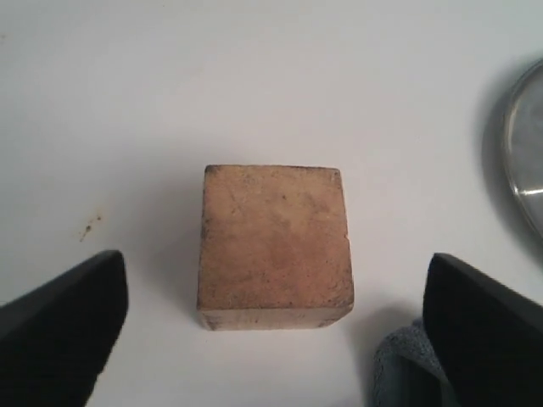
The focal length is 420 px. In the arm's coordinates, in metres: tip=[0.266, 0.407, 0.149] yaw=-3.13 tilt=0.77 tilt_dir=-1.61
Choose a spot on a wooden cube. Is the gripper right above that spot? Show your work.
Wooden cube: at (273, 242)
Spot straight below the gripper: (253, 342)
Offset right in the picture ~ 0.006 m
Offset up in the picture ~ 0.044 m
Picture right, in the arm's axes = (cos(yaw), sin(yaw)) = (cos(-3.13), sin(-3.13)) = (-1.000, -0.012)
Picture up, in the arm's axes = (-sin(yaw), cos(yaw)) = (0.012, -1.000)
Move = offset right * picture right + offset up * picture up = 0.006 * (-1.000, -0.012) + 0.044 * (0.012, -1.000) = (-0.005, -0.044) m
Target = tip + move = (0.266, 0.407) + (-0.005, -0.044) = (0.261, 0.363) m
Length of the move = sqrt((-0.005)**2 + (-0.044)**2) = 0.044 m
Lined up (within 0.02 m)? 0.044 >= 0.02, so no
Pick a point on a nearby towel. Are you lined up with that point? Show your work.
Nearby towel: at (394, 370)
Spot straight below the gripper: (253, 342)
Offset right in the picture ~ 0.084 m
Offset up in the picture ~ -0.015 m
Picture right, in the arm's axes = (cos(yaw), sin(yaw)) = (cos(-3.13), sin(-3.13)) = (-1.000, -0.012)
Picture up, in the arm's axes = (-sin(yaw), cos(yaw)) = (0.012, -1.000)
Move = offset right * picture right + offset up * picture up = 0.084 * (-1.000, -0.012) + (-0.015) * (0.012, -1.000) = (-0.084, 0.014) m
Target = tip + move = (0.266, 0.407) + (-0.084, 0.014) = (0.182, 0.421) m
Length of the move = sqrt((-0.084)**2 + 0.014**2) = 0.085 m
Lined up (within 0.02 m)? 0.085 >= 0.02, so no
